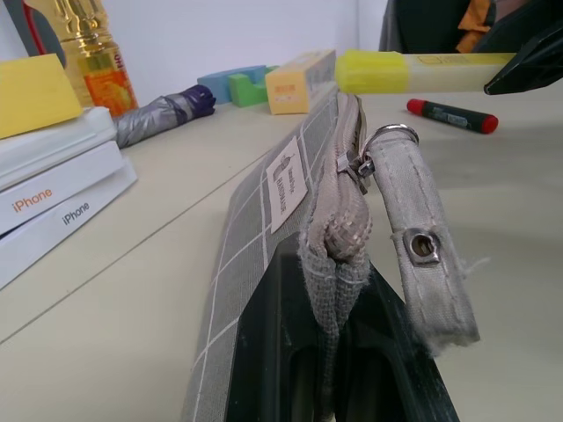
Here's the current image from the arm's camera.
Pick the farther one: the surface at (237,80) or the surface at (346,379).
surface at (237,80)
Tell me the distance from the camera to the frayed webbing strap seen at (413,238). (Unit: centimeters) Digits only.
6.4
How far do you reckon the surface at (347,309) is from the surface at (237,80)? (Unit: centimeters) Digits only.
58.4
